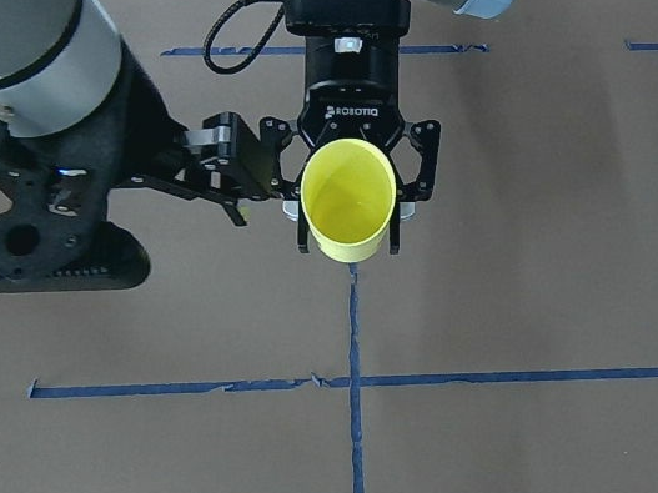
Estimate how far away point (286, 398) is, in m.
0.825
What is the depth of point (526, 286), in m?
0.885
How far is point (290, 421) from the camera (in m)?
0.816
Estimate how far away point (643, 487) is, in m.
0.806
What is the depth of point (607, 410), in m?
0.837
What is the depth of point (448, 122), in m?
0.960
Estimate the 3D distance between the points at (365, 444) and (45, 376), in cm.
31.1
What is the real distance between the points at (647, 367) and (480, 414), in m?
0.175
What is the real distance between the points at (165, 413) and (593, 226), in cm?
47.5
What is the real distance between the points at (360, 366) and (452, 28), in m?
0.431
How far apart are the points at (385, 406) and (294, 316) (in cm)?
12.9
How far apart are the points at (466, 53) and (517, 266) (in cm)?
27.9
